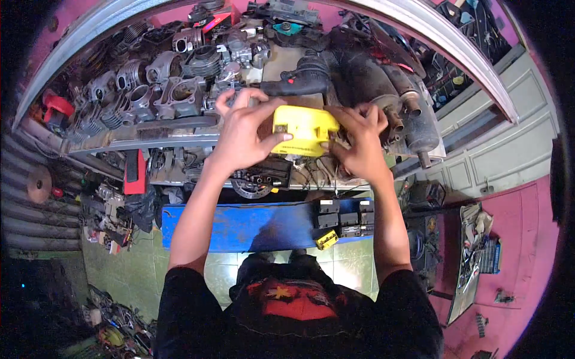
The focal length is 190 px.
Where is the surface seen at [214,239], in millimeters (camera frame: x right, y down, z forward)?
(-382, 331, 955)

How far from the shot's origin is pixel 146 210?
107.4 cm

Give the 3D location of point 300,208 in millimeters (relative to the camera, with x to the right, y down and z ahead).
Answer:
(101, 156, 1011)

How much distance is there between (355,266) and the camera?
4.640 feet

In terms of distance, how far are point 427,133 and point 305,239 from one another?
0.826m

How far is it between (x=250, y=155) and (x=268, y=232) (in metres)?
0.750

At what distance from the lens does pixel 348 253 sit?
145.3 centimetres

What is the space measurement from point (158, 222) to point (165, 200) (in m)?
0.219

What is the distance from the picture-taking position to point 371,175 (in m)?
0.286

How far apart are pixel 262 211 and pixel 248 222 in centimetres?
9.9

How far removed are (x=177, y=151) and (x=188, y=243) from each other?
1.978 ft

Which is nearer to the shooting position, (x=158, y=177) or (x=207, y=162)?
(x=207, y=162)

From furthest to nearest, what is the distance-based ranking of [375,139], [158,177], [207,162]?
[158,177], [207,162], [375,139]

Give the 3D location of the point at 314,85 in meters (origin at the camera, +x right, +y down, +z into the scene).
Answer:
(0.082, -0.240, 0.416)

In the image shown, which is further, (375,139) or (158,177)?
(158,177)

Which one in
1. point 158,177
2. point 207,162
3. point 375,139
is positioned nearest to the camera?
point 375,139

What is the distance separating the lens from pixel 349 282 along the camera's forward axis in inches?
53.31

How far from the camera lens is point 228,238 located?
0.942 meters

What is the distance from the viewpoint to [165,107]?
1.223 ft

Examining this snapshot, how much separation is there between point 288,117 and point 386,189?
215 millimetres

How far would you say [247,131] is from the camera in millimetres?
270

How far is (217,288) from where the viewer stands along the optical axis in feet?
4.110
